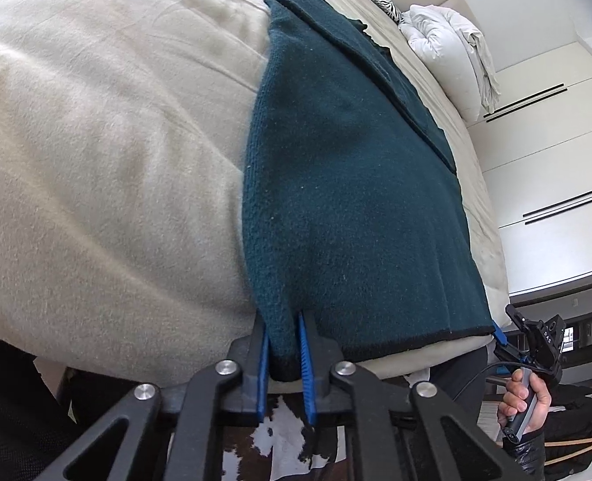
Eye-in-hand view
less depth (the white bundled duvet at column 452, row 57 vs the beige bed cover at column 84, row 140): the beige bed cover
less depth (the point at column 262, row 282 vs the cowhide rug at column 264, row 447): the point at column 262, row 282
less depth (the point at column 342, row 142 vs the point at column 266, row 200): the point at column 266, row 200
less depth (the dark teal knit sweater at column 351, row 189 vs the point at column 175, row 378): the point at column 175, row 378
less depth (the point at column 371, row 330 vs the point at column 152, row 387): the point at column 152, row 387
the beige bed cover at column 84, row 140 to the white bundled duvet at column 452, row 57 dist: 151 centimetres
camera range to the point at column 402, row 305: 18 centimetres
the cowhide rug at column 264, row 447 to the point at column 342, row 142 dist: 25 centimetres
